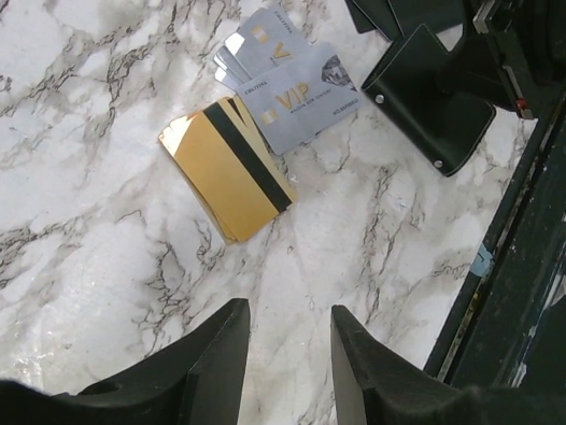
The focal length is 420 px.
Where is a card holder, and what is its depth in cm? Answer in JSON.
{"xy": [446, 124], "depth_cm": 34.3}
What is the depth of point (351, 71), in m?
0.329
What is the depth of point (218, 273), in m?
0.289
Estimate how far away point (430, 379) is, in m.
0.083
